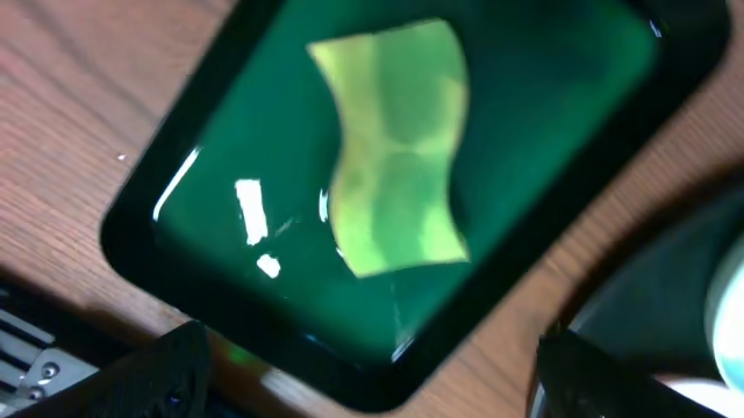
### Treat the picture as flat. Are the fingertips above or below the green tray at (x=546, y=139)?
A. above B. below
B

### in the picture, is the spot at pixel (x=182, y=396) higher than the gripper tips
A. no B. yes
A

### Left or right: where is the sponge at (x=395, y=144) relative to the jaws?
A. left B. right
B

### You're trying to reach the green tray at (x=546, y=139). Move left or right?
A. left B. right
B

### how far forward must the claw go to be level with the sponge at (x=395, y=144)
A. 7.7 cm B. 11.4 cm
B

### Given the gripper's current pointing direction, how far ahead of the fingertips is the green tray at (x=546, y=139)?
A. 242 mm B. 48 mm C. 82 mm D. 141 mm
D

